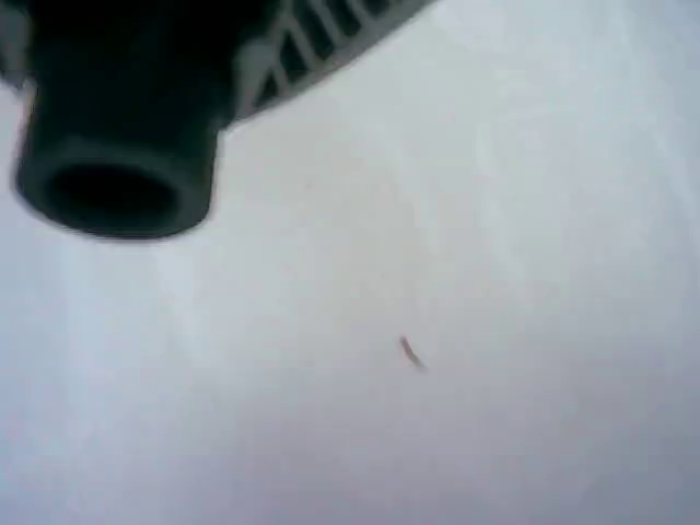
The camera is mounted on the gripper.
How far from the camera would you say the spot at (696, 151) is in cm? No need to be exact. Format: JSON
Answer: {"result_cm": 18}
